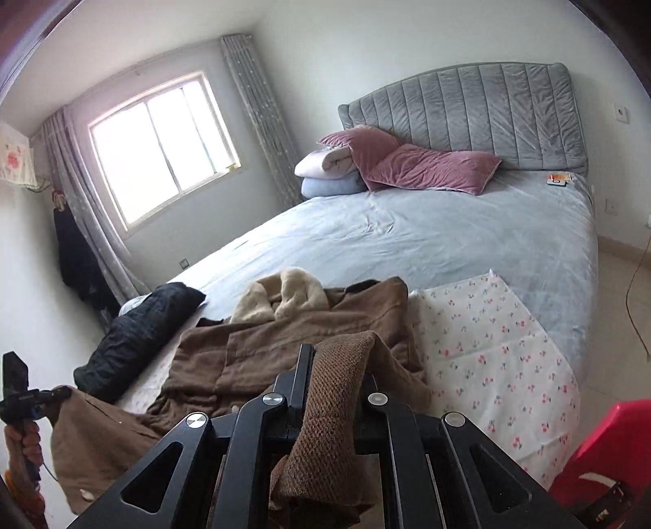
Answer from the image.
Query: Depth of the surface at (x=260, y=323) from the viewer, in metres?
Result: 0.542 m
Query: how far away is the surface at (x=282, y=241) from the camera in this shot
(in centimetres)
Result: 110.3 cm
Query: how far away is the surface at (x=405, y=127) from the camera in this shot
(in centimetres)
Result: 132.3 cm
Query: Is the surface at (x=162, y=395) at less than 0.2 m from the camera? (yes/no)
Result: no
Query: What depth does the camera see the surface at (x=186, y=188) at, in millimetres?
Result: 2067 mm
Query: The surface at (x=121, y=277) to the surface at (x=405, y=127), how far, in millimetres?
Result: 2356 mm
